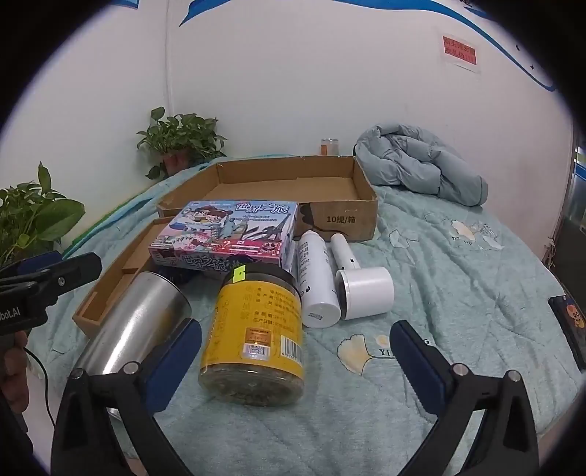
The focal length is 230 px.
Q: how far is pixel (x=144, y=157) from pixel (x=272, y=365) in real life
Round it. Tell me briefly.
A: Around 48 inches.
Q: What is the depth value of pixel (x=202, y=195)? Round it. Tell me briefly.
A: Around 25 inches.
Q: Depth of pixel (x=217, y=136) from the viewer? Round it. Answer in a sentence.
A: The depth is 41 inches.
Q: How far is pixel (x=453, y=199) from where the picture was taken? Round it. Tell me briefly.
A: 21 inches or so.
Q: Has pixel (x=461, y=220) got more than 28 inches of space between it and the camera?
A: No
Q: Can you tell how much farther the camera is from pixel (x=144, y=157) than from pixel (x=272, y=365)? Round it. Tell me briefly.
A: Around 30 inches deeper.
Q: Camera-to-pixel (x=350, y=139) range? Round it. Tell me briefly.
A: Estimated at 41 inches.
